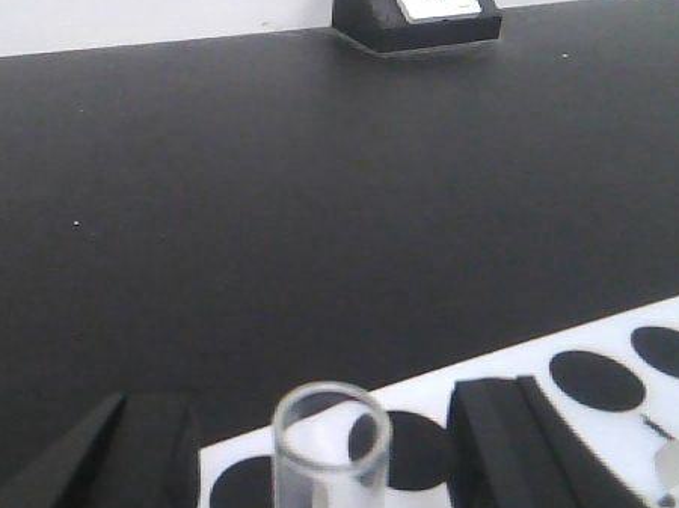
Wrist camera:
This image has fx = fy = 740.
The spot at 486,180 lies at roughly 19.4 in from the camera.
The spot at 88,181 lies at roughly 17.7 in from the camera.
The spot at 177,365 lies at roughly 12.7 in from the camera.
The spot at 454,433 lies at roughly 4.3 in from the camera.
